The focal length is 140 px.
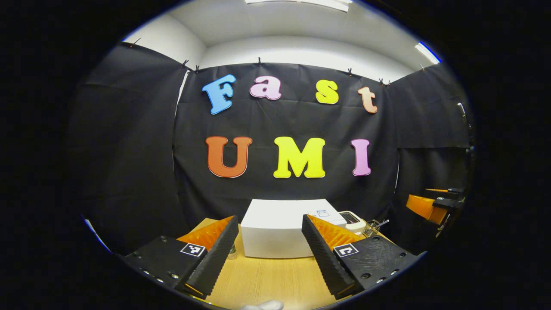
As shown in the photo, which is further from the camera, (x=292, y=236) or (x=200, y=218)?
(x=200, y=218)

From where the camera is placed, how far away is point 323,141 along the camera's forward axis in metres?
0.852

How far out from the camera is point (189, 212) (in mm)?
774

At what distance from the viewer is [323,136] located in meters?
0.856

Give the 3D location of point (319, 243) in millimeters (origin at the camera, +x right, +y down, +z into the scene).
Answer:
(36, 77, 85)

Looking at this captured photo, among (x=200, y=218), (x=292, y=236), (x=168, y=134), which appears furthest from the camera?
(x=200, y=218)

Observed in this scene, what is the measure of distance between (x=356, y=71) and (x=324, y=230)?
4.693 feet

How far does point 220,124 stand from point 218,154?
22.5 cm

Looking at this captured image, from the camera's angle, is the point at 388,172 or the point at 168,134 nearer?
the point at 168,134

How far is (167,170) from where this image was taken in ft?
2.245

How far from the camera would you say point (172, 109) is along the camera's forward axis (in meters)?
0.689

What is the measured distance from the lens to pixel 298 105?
0.843 metres

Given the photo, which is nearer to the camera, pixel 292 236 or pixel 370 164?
pixel 292 236

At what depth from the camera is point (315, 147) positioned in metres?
0.849

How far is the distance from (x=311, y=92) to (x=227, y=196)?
978 millimetres

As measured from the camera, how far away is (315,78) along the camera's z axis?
0.847 m

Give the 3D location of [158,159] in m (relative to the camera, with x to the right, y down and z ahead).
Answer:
(-0.707, 0.010, 0.626)

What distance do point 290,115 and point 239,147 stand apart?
39.9 centimetres

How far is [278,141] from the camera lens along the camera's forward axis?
0.840m

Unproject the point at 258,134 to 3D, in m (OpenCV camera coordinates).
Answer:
(-0.093, -0.163, 0.838)

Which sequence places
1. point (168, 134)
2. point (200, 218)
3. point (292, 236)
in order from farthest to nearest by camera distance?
point (200, 218)
point (168, 134)
point (292, 236)

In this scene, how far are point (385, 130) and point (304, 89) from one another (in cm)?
74.3

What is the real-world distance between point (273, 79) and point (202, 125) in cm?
61.1
